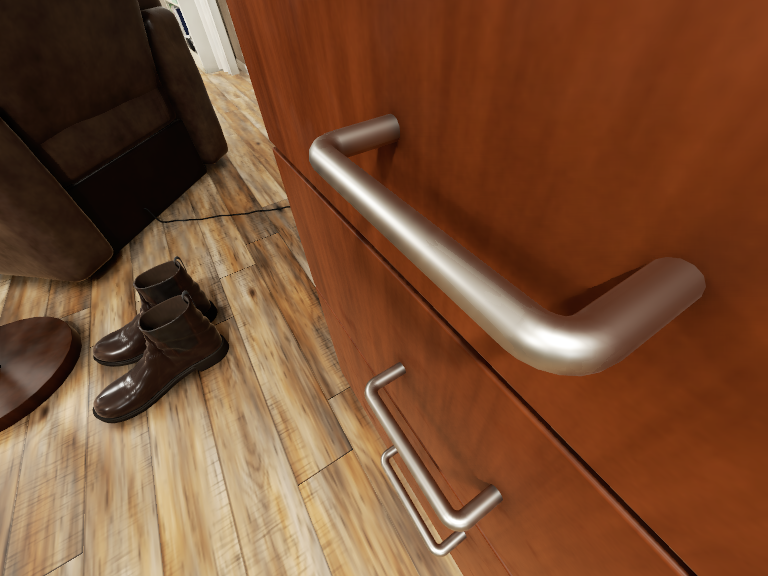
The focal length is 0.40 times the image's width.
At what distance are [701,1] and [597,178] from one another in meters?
0.028

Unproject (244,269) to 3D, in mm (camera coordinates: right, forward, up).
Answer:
(-447, 1040, 59)

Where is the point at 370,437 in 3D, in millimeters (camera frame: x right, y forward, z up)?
(-27, 661, -304)

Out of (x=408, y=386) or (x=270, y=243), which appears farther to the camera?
(x=270, y=243)

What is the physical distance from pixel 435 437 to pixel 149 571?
2.031ft

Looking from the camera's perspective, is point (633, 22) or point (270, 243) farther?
point (270, 243)

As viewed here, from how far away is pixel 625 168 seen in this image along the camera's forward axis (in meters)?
0.062

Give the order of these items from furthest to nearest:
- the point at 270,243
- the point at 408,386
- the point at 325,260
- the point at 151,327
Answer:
1. the point at 270,243
2. the point at 151,327
3. the point at 325,260
4. the point at 408,386

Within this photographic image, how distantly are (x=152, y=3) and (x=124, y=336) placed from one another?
1225mm

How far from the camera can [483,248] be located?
0.108m

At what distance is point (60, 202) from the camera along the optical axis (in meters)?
0.897

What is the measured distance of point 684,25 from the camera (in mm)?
47

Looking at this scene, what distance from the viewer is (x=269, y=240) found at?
1.137 meters

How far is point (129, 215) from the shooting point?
3.819 ft

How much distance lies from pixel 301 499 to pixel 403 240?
0.673 metres

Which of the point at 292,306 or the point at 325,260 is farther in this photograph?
the point at 292,306

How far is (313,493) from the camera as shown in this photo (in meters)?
0.599

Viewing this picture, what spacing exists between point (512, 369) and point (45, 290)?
4.728ft

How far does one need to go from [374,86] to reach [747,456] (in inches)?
5.73

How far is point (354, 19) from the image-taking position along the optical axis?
4.54 inches

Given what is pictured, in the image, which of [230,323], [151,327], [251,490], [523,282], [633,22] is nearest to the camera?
[633,22]

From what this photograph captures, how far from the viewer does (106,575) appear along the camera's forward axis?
53.6cm

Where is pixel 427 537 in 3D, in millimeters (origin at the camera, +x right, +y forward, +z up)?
(42, 313, -241)
